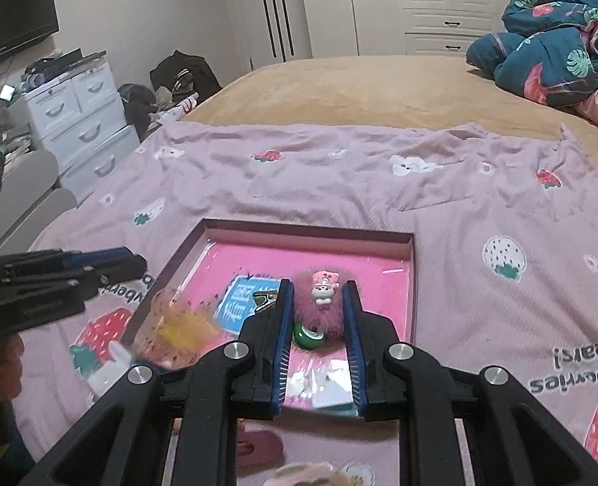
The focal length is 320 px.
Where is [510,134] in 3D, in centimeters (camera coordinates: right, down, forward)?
(51.1, -25.2, 60.2)

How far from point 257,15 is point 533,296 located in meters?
3.422

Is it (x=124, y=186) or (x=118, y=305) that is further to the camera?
(x=124, y=186)

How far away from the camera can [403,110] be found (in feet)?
2.535

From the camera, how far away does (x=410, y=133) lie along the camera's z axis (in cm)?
59.5

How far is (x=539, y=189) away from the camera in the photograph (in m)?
0.402

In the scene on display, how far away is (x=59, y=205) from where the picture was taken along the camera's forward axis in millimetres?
1068

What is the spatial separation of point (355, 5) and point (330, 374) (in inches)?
102.70

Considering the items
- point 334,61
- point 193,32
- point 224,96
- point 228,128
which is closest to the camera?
point 228,128

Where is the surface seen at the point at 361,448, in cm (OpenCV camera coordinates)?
(5.1, 18.2, 22.9)

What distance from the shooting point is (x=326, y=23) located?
2.108 m

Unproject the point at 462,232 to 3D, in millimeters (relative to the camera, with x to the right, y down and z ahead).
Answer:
(218, -10, 382)

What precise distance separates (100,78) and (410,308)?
1692 mm

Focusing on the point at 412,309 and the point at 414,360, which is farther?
the point at 412,309

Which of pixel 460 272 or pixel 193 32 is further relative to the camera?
pixel 193 32

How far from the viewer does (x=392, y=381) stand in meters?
0.073

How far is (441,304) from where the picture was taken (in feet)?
1.035

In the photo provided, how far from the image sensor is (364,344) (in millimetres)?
86

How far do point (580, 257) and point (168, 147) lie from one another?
0.896 metres

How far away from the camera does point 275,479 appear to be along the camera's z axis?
0.202 m

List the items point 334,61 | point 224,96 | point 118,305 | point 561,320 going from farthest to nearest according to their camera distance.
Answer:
1. point 334,61
2. point 224,96
3. point 118,305
4. point 561,320

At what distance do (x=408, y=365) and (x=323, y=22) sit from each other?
2.728m

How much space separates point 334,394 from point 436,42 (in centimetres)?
262.2
